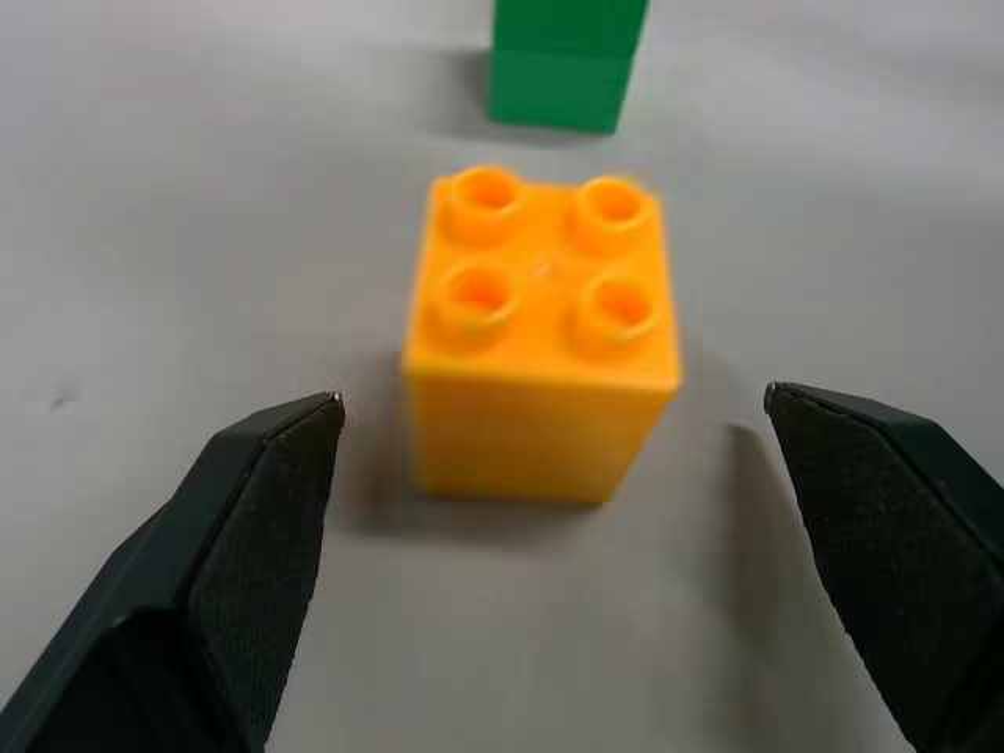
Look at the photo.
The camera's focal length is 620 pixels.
| width across the yellow-orange cube | 3 cm. |
| the yellow-orange cube depth (from camera) | 7 cm. |
| the yellow-orange cube major axis length | 5 cm. |
